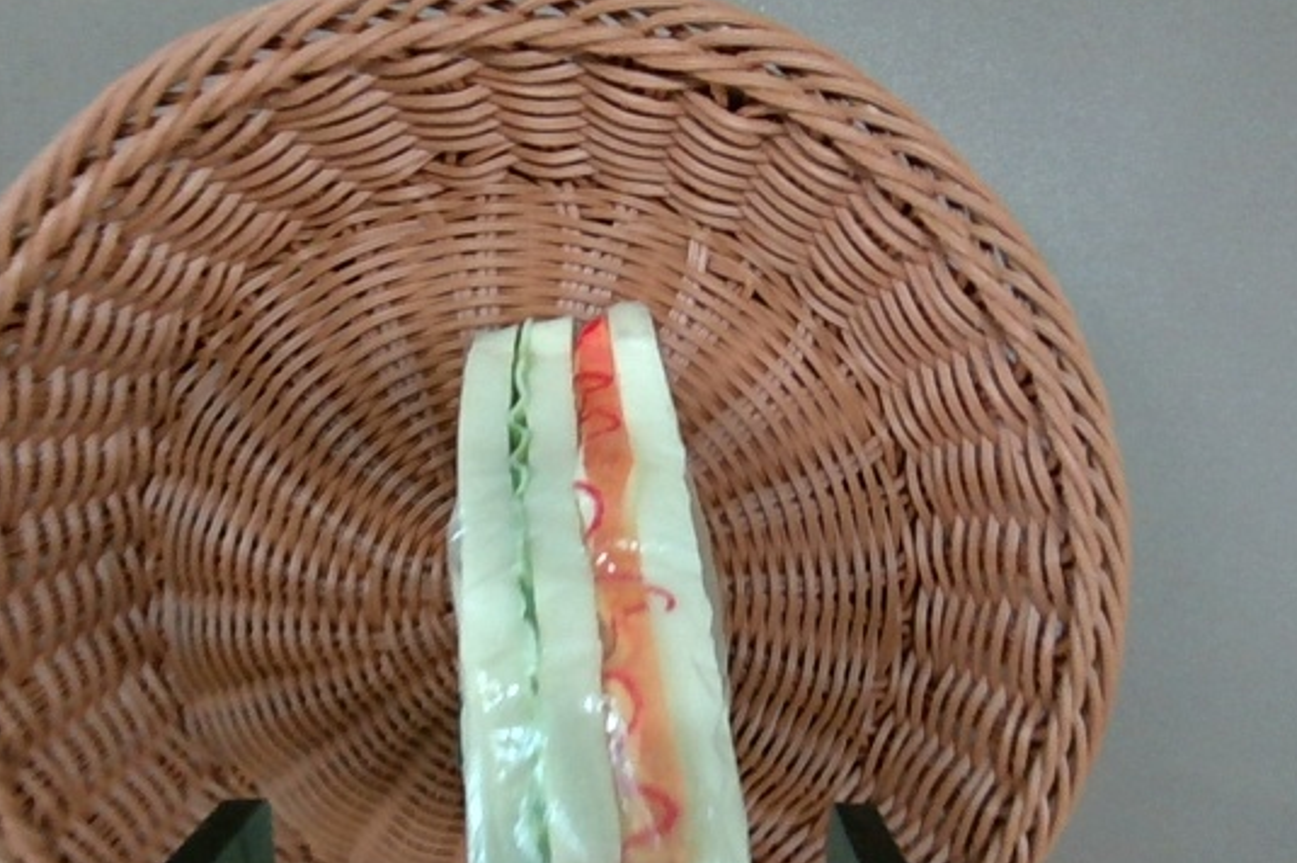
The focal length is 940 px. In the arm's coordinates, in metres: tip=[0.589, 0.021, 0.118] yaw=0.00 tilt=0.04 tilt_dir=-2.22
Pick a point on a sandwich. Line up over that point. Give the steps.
Sandwich: at (600, 653)
Where the gripper would land: (561, 793)
Error right in the picture ~ 0.007 m
Error up in the picture ~ 0.022 m
Picture right, in the arm's axes = (cos(yaw), sin(yaw)) = (cos(0.00), sin(0.00)) = (1.000, 0.000)
Picture up, in the arm's axes = (-sin(yaw), cos(yaw)) = (0.000, 1.000)
Move = error right * picture right + error up * picture up = 0.007 * (1.000, 0.000) + 0.022 * (0.000, 1.000) = (0.007, 0.022) m
New position = tip + move = (0.589, 0.021) + (0.007, 0.022) = (0.596, 0.043) m
Distance to move = sqrt(0.007**2 + 0.022**2) = 0.023 m
Lined up already (within 0.02 m)? 0.023 >= 0.02, so no
